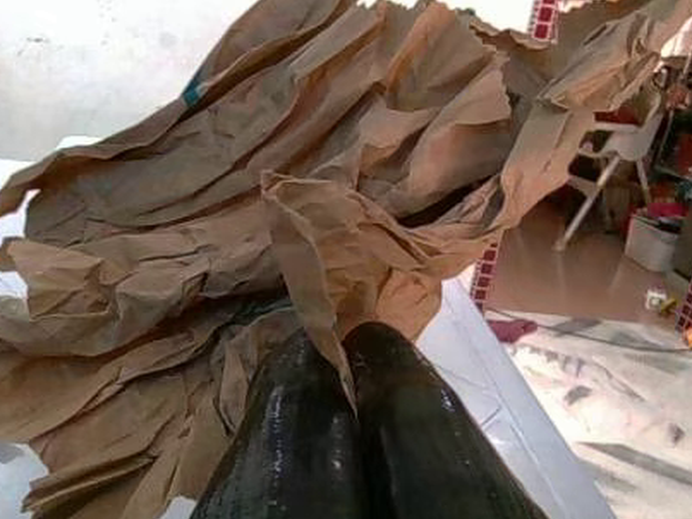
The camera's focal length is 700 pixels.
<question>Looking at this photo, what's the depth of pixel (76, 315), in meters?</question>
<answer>0.122</answer>
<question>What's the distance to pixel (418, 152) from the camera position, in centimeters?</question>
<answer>11.9</answer>
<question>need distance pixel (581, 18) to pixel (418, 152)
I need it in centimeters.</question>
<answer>3.7</answer>
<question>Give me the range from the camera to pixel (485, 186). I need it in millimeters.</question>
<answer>117</answer>
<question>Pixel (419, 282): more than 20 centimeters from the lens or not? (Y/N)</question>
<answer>N</answer>
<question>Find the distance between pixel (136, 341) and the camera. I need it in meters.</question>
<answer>0.122</answer>
